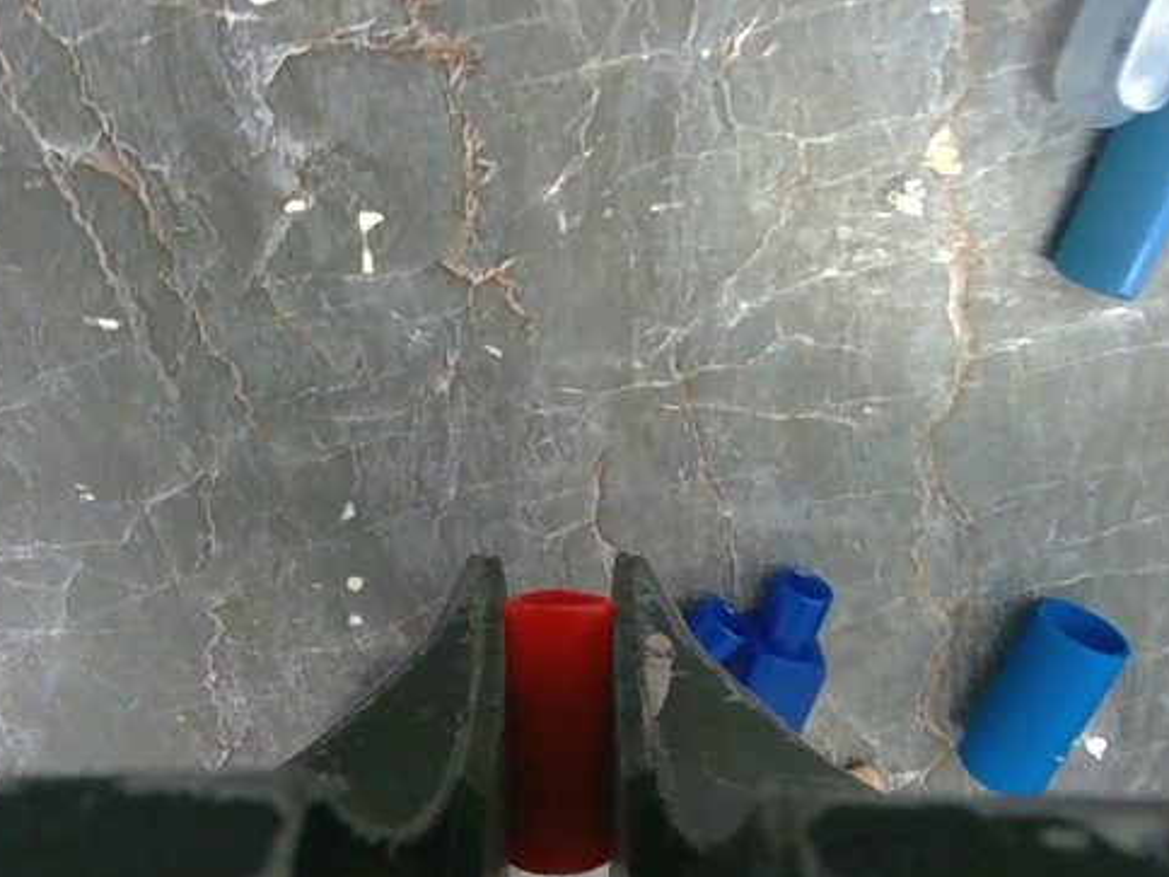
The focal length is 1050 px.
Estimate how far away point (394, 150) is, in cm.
14.2
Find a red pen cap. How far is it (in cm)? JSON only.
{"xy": [563, 716], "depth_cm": 11.4}
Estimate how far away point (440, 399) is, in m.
0.158
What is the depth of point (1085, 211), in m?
0.137
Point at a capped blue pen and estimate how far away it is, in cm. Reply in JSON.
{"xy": [1155, 177], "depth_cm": 13.0}
